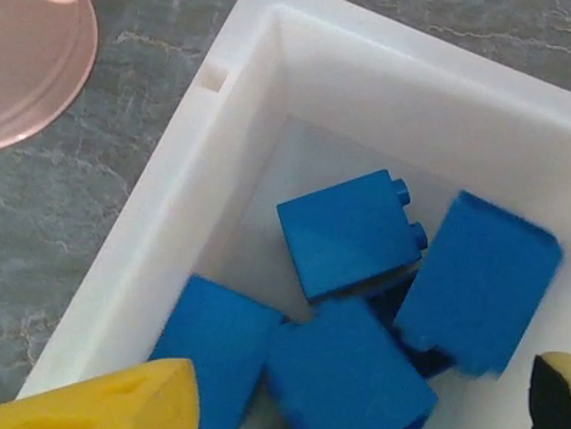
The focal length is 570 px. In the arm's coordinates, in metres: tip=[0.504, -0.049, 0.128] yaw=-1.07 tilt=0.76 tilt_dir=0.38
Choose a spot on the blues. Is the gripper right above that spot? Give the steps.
Blues: pixel (337, 240)
Where the gripper would land: (332, 369)
Offset right in the picture ≈ 0.002 m
Offset up in the picture ≈ 0.039 m
Picture right, in the arm's axes = (cos(yaw), sin(yaw)) = (cos(-1.07), sin(-1.07)) = (0.480, -0.877)
Picture up, in the arm's axes = (-sin(yaw), cos(yaw)) = (0.877, 0.480)
Move = offset right · picture right + offset up · picture up = 0.002 · (0.480, -0.877) + 0.039 · (0.877, 0.480) = (0.035, 0.017) m
New position = tip + move = (0.504, -0.049) + (0.035, 0.017) = (0.539, -0.032) m
Length of the move = √(0.035² + 0.017²) = 0.039 m
Lined up (within 0.02 m)? 0.039 ≥ 0.02, so no
